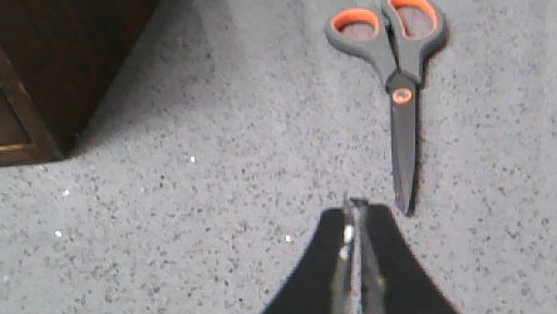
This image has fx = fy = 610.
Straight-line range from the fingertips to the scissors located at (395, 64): 0.26 m.
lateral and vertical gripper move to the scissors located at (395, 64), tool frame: Right: 0.03 m, then down: 0.05 m.
